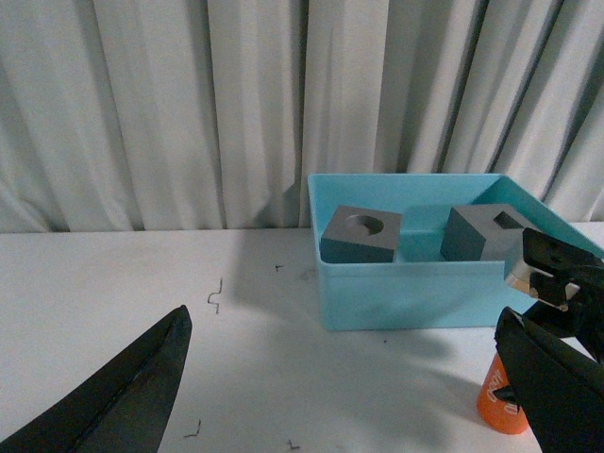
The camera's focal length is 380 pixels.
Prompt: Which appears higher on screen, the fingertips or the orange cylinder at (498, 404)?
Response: In the photo, the fingertips appear higher than the orange cylinder at (498, 404).

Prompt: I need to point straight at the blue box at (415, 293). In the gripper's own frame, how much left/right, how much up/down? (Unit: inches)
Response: The gripper should go 4.5 in right and 7.5 in down.

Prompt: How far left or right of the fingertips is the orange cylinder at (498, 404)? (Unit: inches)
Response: That's 6.4 in right.

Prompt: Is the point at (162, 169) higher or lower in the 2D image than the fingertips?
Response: The point at (162, 169) is higher in the 2D image.

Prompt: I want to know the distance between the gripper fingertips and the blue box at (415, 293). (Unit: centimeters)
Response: Looks like 32.6 cm.

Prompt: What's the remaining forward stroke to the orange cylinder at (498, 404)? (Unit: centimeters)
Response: The orange cylinder at (498, 404) is 12.8 cm ahead.

